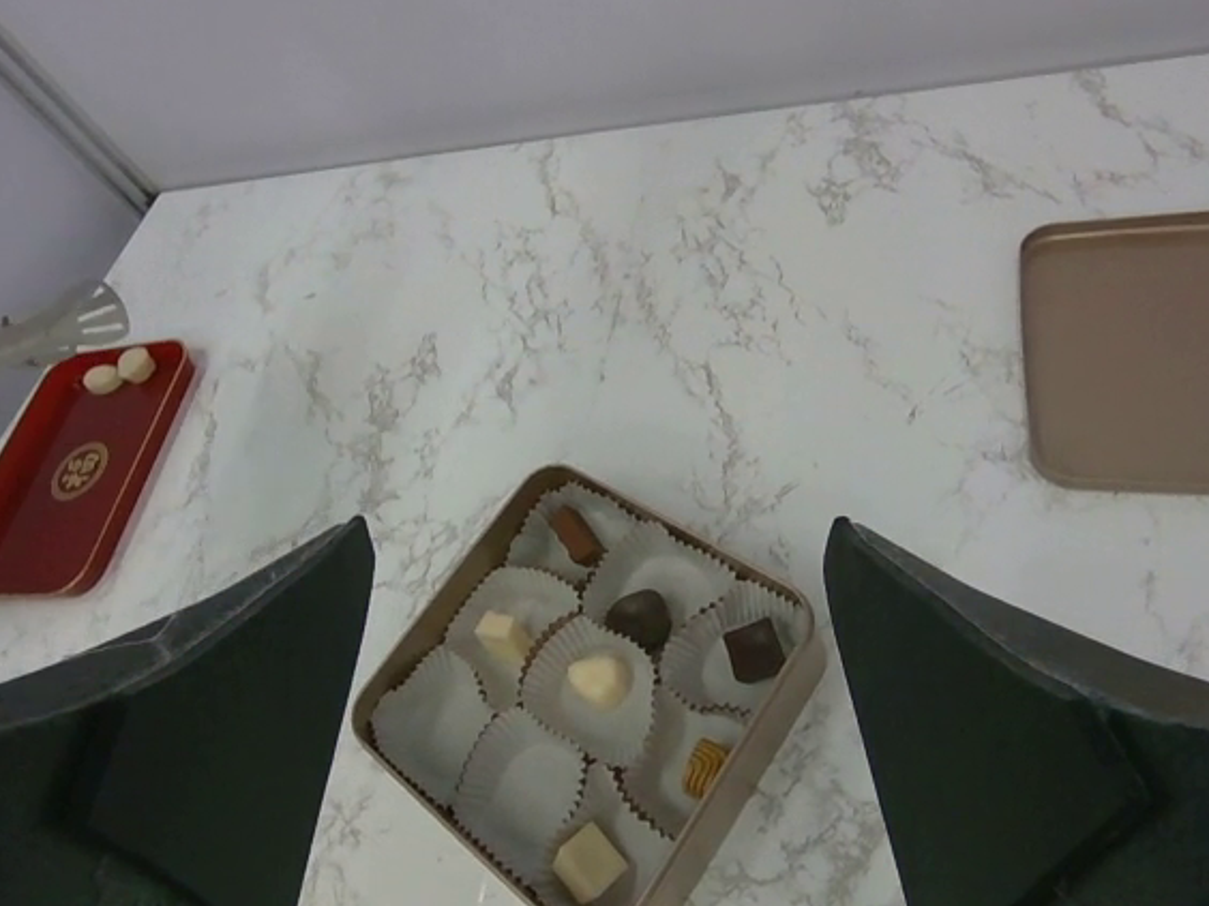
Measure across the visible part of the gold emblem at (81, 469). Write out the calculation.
Actual span ≈ 5.6 cm
Edges: (54, 497), (104, 447)
Span in pixels = sqrt((104 - 54)^2 + (497 - 447)^2) = 71 px
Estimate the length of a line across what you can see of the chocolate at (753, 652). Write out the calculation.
Actual span ≈ 2.6 cm
Edges: (731, 662), (778, 643)
Span in pixels = sqrt((778 - 731)^2 + (662 - 643)^2) = 51 px
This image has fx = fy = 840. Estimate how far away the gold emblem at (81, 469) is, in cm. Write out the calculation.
Distance = focal length * actual span / span in pixels = 840 * 5.6 / 71 = 66.3 cm
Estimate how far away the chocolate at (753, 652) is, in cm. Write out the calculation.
Distance = focal length * actual span / span in pixels = 840 * 2.6 / 51 = 42.8 cm
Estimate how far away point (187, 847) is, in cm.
8.5
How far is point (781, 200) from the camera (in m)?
0.62
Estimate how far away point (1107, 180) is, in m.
0.54
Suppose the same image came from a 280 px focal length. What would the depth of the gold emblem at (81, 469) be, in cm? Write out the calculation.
Distance = focal length * actual span / span in pixels = 280 * 5.6 / 71 = 22.1 cm
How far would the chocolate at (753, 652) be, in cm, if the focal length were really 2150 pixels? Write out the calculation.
Distance = focal length * actual span / span in pixels = 2150 * 2.6 / 51 = 109.6 cm
